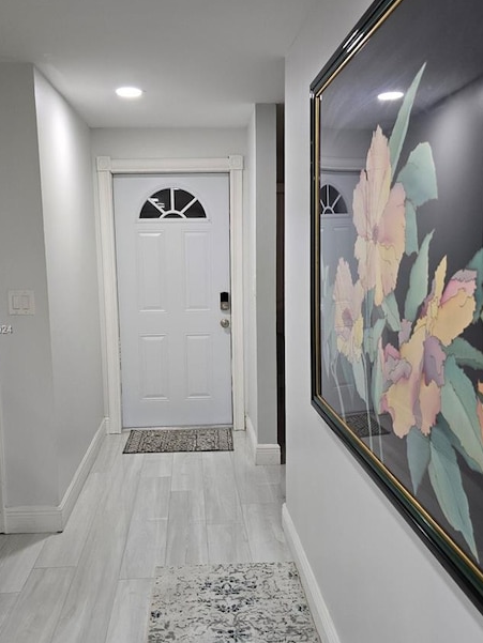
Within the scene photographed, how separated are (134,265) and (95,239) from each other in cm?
35

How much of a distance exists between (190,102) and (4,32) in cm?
134

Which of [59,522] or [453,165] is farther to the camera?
[59,522]

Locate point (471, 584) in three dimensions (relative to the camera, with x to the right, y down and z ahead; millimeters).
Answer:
(375, 431, 971)

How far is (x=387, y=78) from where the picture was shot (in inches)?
52.0

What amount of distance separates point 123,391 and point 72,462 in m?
1.26

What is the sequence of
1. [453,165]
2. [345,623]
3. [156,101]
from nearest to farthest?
1. [453,165]
2. [345,623]
3. [156,101]

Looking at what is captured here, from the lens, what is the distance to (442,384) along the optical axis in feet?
3.46

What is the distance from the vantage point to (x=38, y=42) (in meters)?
2.42

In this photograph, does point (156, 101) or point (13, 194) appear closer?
point (13, 194)

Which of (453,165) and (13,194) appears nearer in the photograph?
(453,165)

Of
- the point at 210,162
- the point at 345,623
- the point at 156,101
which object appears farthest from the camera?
the point at 210,162

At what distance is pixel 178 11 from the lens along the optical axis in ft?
7.10

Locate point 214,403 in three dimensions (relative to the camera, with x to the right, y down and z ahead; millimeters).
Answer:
(-214, 650, 4607)

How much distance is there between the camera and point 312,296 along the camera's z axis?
2.12 meters

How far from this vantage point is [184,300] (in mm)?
4480

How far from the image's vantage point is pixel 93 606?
7.64 ft

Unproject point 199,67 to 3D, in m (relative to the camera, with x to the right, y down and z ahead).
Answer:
(-0.20, -1.22, 2.84)

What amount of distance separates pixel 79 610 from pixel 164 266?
2654 mm

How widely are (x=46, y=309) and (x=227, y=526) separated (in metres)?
1.43

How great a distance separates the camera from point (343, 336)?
1724mm

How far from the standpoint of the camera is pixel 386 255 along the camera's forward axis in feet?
4.42

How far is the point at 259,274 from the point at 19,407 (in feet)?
5.30
